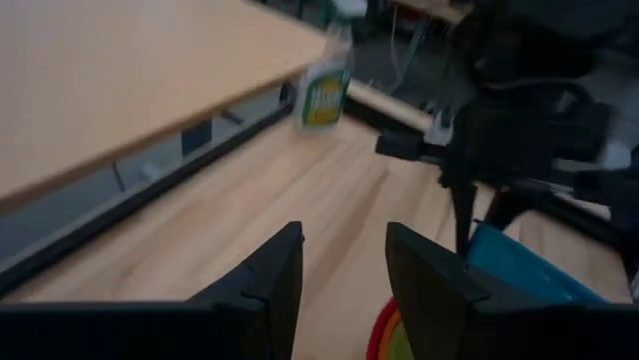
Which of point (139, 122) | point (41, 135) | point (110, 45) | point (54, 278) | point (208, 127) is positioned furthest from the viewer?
point (110, 45)

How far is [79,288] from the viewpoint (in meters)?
0.36

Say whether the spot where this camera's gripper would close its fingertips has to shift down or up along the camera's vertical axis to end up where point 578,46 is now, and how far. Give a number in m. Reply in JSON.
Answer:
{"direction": "up", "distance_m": 0.098}

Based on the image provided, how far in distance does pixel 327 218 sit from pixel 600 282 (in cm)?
50.8

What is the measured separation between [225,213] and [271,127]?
0.26m

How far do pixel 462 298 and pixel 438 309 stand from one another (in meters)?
0.01

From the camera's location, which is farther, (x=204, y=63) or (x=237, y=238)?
(x=204, y=63)

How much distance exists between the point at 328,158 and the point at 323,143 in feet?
0.17

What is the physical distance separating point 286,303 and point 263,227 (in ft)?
1.41

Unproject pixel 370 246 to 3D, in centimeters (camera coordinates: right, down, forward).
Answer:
(7.7, 10.0, 51.2)

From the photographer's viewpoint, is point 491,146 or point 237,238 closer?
point 491,146

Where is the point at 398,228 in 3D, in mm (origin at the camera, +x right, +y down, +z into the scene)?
(24, 14, 101)

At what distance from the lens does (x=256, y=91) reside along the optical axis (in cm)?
72.3

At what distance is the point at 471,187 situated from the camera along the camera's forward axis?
0.800 ft

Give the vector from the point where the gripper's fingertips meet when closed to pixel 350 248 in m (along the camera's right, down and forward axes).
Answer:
(0.034, 0.081, 0.391)

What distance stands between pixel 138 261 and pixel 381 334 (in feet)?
1.02

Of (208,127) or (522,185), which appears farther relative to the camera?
(208,127)

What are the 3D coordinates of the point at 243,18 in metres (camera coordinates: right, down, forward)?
(-0.248, -0.518, 1.011)

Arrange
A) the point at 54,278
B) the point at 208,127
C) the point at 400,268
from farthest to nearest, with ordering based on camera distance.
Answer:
1. the point at 208,127
2. the point at 54,278
3. the point at 400,268

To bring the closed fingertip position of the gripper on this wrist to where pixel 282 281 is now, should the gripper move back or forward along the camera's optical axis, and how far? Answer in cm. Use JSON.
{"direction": "back", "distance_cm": 4.1}

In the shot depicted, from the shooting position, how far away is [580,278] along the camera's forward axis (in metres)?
0.57

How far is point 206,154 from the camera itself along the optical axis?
55.9 cm

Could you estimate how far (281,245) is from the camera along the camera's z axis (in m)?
0.08

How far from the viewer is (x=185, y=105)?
1.984 feet

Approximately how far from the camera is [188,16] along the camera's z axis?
91.5cm

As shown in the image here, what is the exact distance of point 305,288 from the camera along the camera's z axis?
1.421ft

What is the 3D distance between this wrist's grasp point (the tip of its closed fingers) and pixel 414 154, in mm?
178
